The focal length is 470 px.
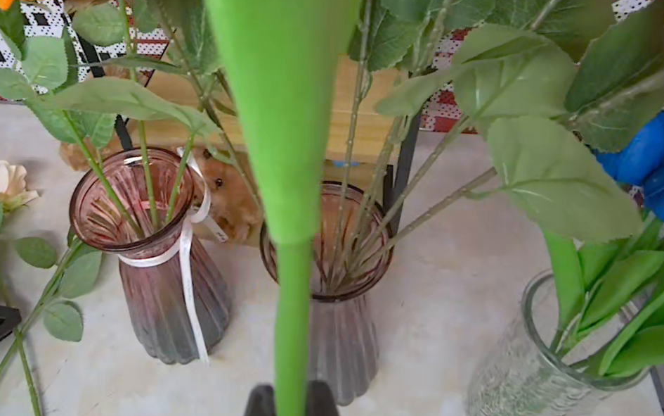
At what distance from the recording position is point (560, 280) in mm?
349

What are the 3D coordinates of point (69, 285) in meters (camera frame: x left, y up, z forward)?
(0.316, -0.085, 0.548)

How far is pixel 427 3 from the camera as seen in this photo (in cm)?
24.5

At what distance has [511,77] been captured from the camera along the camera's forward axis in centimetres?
25.8

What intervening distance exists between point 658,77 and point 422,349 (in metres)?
0.368

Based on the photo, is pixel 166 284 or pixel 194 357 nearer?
pixel 166 284

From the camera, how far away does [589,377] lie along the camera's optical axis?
323 millimetres

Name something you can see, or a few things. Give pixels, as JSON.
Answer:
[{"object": "clear vase", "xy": [527, 381]}]

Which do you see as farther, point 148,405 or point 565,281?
point 148,405

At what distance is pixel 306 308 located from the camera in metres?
0.070

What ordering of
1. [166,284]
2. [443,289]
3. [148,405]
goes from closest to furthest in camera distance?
[166,284] < [148,405] < [443,289]

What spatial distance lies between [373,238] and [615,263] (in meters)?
0.150

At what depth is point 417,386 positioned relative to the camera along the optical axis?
0.509 metres

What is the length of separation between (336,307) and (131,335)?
31.3 cm

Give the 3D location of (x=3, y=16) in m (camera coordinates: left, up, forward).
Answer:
(0.219, 0.119, 0.282)

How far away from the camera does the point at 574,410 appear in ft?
1.172

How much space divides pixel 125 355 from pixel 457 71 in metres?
0.454

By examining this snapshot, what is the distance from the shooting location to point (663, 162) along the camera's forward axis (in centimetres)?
27.6
